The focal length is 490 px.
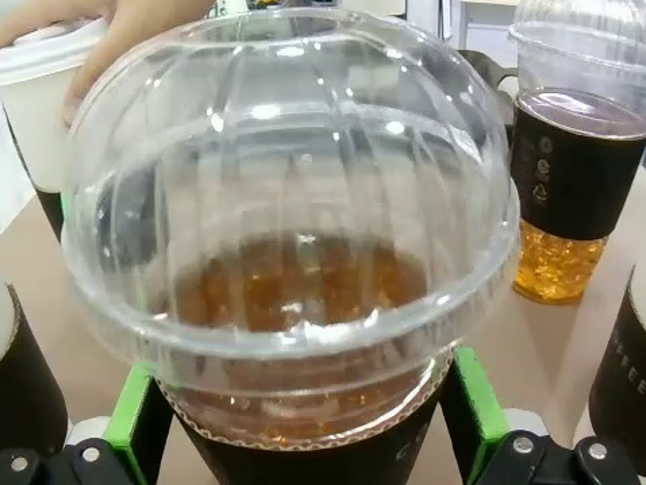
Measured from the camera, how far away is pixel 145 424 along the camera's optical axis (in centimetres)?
10.7

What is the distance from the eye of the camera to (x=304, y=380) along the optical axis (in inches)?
2.52

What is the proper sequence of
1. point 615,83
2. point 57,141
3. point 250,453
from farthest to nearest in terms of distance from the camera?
point 57,141
point 615,83
point 250,453

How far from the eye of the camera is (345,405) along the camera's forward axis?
0.078 metres

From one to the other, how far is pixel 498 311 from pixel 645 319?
0.449 ft

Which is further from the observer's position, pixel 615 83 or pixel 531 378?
pixel 531 378

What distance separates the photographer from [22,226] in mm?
371

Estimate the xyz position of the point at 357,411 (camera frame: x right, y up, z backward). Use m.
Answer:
(0.006, -0.029, -0.081)

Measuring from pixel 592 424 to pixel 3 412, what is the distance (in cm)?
21.9

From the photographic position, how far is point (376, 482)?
0.105 meters

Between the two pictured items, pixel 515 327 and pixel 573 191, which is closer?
pixel 573 191

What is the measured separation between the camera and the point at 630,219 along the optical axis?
0.333 m

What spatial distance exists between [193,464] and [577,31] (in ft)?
0.823

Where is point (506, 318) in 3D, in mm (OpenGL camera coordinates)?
(103, -43, -262)

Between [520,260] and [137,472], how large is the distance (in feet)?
0.764

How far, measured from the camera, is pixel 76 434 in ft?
0.318

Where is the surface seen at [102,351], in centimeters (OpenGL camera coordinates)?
(-12.4, -6.3, -25.3)

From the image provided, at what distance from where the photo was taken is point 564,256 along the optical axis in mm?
242

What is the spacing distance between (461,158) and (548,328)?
0.709 feet

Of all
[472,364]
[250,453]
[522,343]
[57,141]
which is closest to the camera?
[250,453]

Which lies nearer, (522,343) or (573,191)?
(573,191)

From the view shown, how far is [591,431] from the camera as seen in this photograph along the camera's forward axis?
16.9cm

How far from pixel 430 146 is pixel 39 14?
0.693 feet
